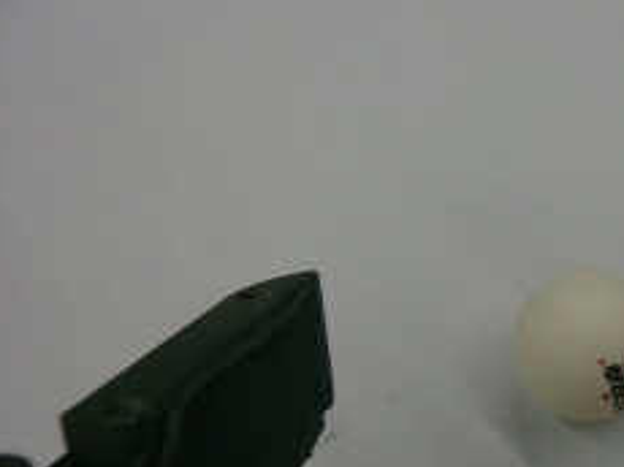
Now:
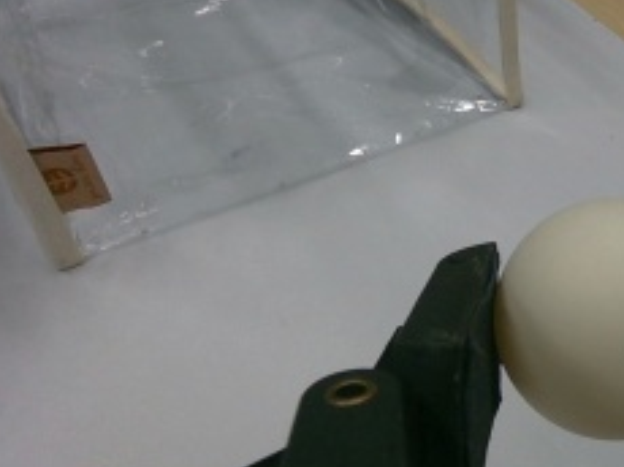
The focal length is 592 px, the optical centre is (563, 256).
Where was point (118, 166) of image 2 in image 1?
out of view
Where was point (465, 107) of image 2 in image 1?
out of view
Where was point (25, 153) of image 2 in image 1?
out of view
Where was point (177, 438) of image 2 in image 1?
[148, 68]
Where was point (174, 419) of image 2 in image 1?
[142, 55]
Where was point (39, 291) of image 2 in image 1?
out of view
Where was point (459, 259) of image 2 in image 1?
on the gripper
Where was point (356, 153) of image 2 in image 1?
out of view
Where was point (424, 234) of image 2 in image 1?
out of view
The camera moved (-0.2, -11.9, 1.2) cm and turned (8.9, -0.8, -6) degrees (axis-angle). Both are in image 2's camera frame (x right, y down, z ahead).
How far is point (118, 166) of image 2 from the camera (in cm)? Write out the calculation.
Same point in image 1: out of view, so can't triangulate
Depth ≈ 29.6 cm
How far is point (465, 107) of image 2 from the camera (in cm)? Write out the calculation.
Same point in image 1: out of view, so can't triangulate
Depth ≈ 36.5 cm
